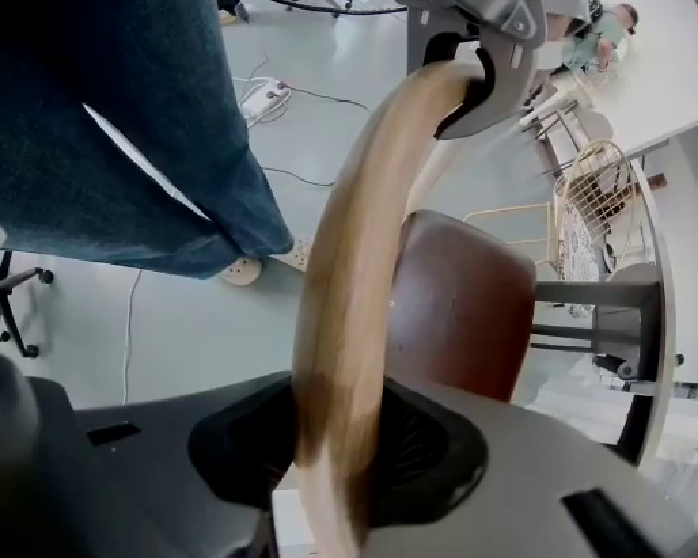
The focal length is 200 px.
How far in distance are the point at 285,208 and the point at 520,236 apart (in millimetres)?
1363

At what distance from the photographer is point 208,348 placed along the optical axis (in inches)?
22.61

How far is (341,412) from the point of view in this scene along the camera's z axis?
73 mm

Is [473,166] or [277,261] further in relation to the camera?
[473,166]

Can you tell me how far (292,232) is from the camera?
70.1 centimetres

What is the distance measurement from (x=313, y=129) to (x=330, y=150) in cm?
12.8

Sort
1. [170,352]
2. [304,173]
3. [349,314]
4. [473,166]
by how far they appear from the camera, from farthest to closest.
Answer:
[473,166] > [304,173] > [170,352] > [349,314]

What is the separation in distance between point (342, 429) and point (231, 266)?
0.634m

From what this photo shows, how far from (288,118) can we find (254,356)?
3.130 ft

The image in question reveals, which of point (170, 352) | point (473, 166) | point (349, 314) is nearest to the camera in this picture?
point (349, 314)

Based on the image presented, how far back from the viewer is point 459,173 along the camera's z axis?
982mm

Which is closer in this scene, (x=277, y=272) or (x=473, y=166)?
(x=277, y=272)

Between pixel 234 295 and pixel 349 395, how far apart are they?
0.660 m

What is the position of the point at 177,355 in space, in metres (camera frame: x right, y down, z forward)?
(-0.571, 0.262, 0.539)

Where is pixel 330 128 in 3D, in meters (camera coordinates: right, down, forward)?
(-0.077, -0.662, 0.766)

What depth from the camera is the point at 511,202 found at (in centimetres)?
108.9

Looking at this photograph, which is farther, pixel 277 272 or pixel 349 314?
pixel 277 272

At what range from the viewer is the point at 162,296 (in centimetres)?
54.0

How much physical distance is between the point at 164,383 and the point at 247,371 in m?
0.315

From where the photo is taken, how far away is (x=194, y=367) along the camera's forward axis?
55.4cm

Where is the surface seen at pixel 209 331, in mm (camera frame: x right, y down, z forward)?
(-454, 178, 581)

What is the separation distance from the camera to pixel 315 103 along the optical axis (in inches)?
29.60

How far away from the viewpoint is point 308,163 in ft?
2.399
